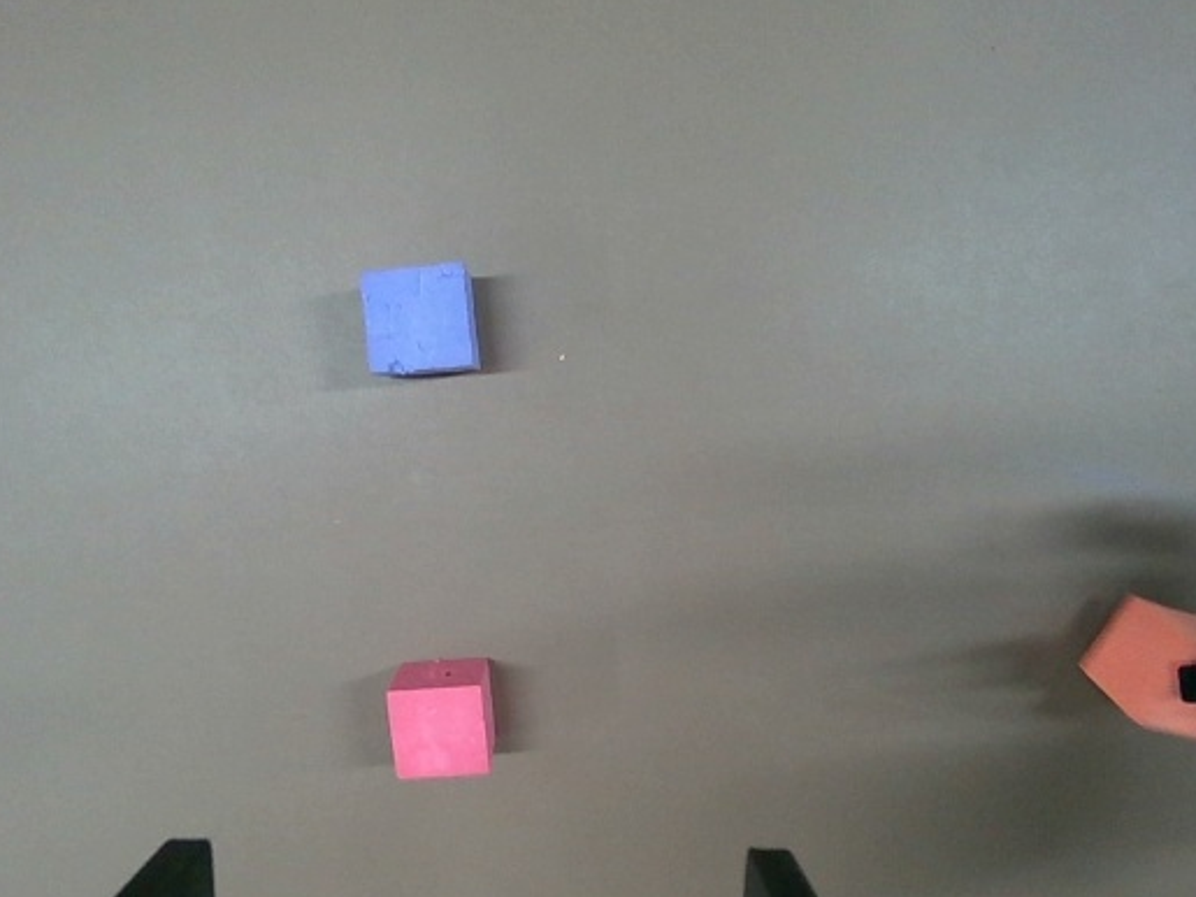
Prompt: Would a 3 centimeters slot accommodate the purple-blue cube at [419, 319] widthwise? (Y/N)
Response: N

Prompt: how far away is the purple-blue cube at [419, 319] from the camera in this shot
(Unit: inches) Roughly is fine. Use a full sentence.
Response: The camera is separated from the purple-blue cube at [419, 319] by 20 inches.

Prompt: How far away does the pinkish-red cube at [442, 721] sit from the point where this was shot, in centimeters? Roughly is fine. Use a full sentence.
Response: The pinkish-red cube at [442, 721] has a depth from the camera of 56 centimeters.

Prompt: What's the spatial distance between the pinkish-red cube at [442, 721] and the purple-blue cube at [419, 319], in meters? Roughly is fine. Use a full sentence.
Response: A string stretched from the pinkish-red cube at [442, 721] to the purple-blue cube at [419, 319] would measure 0.24 meters.

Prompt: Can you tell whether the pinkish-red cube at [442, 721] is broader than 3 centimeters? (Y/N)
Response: Y

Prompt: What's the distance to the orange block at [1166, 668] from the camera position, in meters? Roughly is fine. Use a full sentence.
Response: The orange block at [1166, 668] lies at roughly 0.55 meters from the camera.

